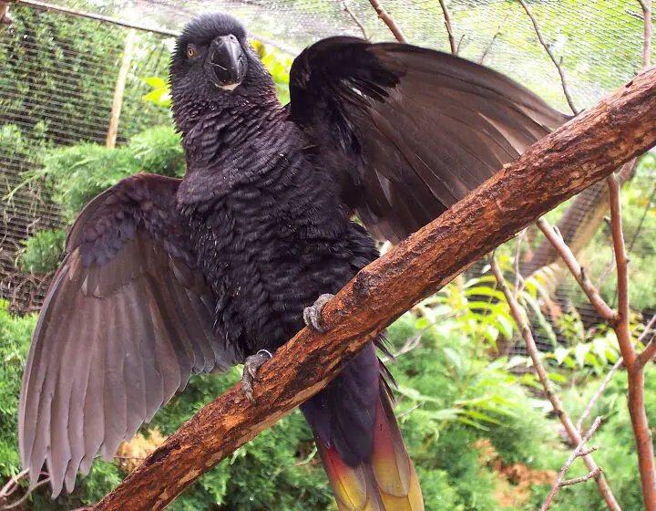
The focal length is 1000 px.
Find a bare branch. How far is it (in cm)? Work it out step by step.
Position in the image: (548, 383)
Endpoints: (489, 257), (613, 509)
Span in the image = √((613 - 489)² + (509 - 257)²) = 281 px
Real span ≈ 18.4 cm
Depth = focal length · real span / span in the image = 1000 · 18.4 / 281 = 65.5 cm
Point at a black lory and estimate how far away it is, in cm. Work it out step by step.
Position in the image: (261, 243)
Endpoints: (24, 462), (466, 60)
Span in the image = √((466 - 24)² + (462 - 60)²) = 597 px
Real span ≈ 37.3 cm
Depth = focal length · real span / span in the image = 1000 · 37.3 / 597 = 62.5 cm
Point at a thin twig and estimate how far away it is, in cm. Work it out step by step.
Position in the image: (630, 355)
Endpoints: (611, 174), (650, 508)
Span in the image = √((650 - 611)² + (508 - 174)²) = 336 px
Real span ≈ 19.3 cm
Depth = focal length · real span / span in the image = 1000 · 19.3 / 336 = 57.4 cm
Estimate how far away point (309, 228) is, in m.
0.606
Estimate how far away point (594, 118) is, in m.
0.458
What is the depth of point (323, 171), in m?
0.614
